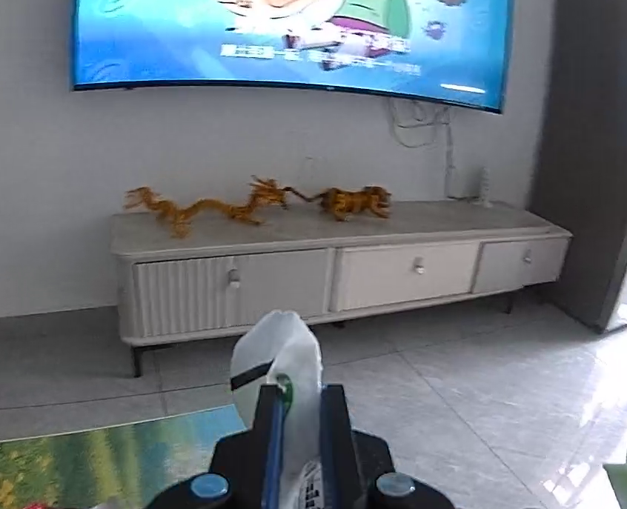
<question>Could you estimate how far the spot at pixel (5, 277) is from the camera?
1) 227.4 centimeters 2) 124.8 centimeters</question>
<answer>2</answer>
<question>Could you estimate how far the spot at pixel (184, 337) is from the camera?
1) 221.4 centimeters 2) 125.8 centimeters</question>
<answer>2</answer>
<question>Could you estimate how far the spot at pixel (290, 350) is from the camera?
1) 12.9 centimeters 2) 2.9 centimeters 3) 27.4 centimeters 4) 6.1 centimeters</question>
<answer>1</answer>
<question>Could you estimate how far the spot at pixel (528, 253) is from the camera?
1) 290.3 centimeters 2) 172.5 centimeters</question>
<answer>2</answer>
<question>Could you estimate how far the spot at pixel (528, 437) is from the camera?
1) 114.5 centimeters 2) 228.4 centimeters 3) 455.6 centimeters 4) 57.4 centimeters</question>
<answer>1</answer>
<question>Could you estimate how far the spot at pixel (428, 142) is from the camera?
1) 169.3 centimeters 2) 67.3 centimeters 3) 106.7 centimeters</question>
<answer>1</answer>
